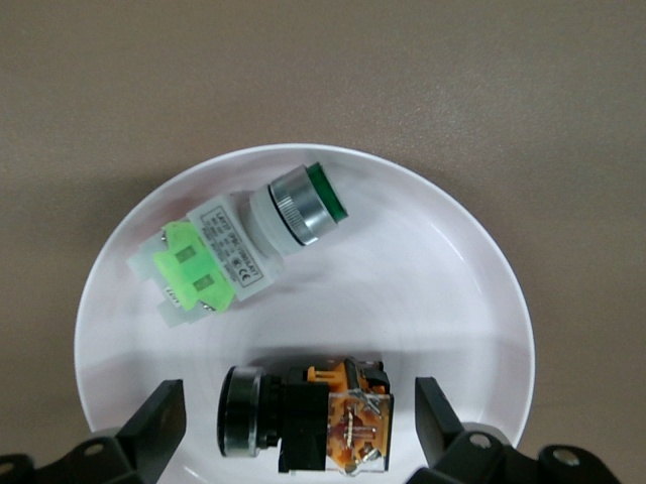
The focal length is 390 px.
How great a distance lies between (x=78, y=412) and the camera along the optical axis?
184mm

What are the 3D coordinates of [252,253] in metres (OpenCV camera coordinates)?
(-0.025, 0.003, 0.137)

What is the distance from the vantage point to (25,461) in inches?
3.86

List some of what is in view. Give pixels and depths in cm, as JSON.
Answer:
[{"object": "orange switch", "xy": [307, 419], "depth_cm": 14.9}]

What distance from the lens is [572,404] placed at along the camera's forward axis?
174 mm

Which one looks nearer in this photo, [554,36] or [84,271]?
[554,36]

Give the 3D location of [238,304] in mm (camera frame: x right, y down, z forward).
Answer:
(-38, 26, 170)

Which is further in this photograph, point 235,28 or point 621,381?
point 621,381

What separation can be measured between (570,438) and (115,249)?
214 millimetres

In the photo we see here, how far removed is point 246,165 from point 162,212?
38 millimetres

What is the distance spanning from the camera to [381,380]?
0.158 metres

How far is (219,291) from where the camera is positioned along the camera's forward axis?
140 mm

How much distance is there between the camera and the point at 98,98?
0.157 meters

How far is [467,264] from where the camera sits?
0.513ft

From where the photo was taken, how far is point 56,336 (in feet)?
0.580

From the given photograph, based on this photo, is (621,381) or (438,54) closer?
(438,54)

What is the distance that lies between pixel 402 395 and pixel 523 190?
10.3cm

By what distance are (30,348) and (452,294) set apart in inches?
7.53
